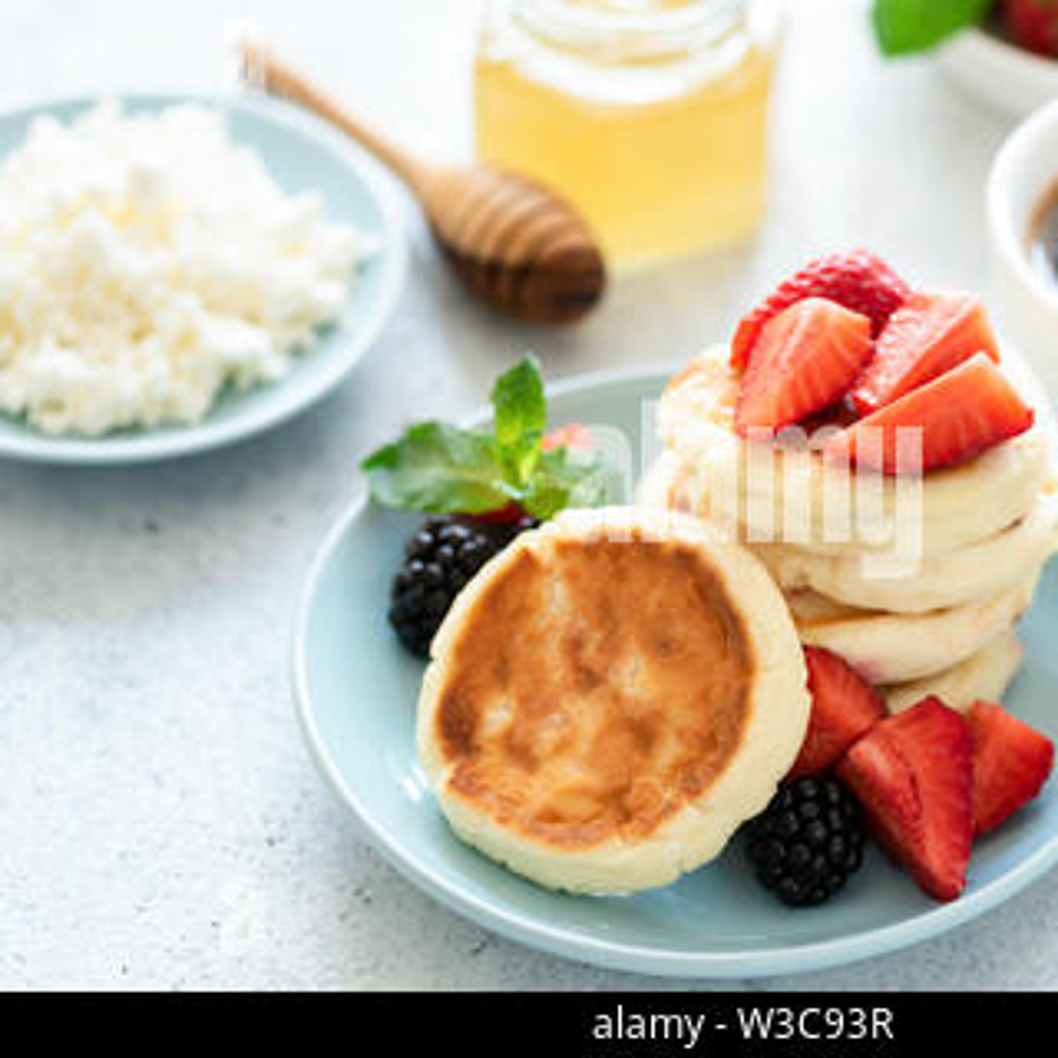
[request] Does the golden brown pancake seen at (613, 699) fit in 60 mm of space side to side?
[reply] no
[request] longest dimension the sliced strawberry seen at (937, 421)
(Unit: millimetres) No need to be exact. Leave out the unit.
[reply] 42
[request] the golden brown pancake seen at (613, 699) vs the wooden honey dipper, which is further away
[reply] wooden honey dipper
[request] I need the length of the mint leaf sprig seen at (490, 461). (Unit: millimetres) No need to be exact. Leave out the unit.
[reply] 56
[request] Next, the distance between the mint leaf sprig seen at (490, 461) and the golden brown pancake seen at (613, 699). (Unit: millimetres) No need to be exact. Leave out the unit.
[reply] 83
